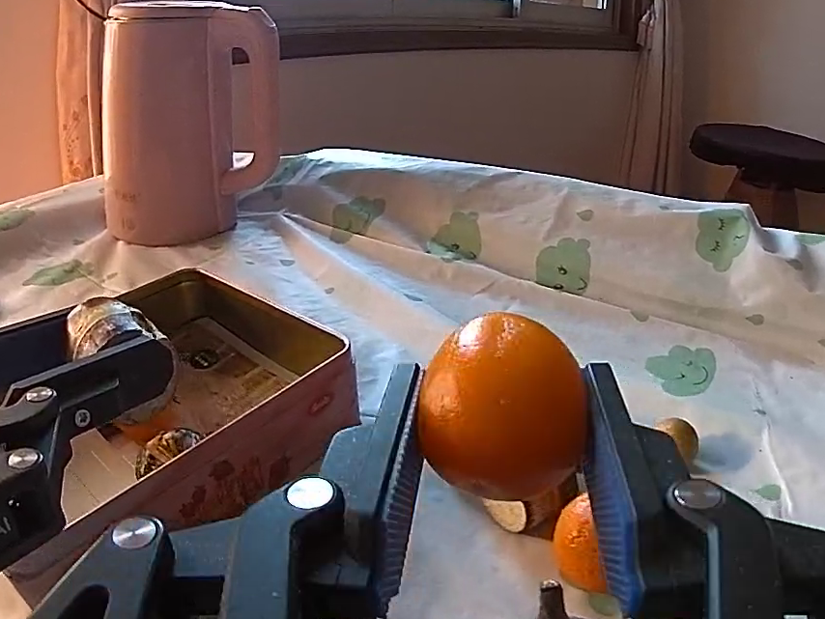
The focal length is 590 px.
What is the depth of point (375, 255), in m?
0.468
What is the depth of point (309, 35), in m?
1.299
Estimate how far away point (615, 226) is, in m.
0.456
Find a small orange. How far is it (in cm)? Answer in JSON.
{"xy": [578, 556], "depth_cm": 19.3}
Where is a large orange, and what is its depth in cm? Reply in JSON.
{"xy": [502, 395], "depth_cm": 9.9}
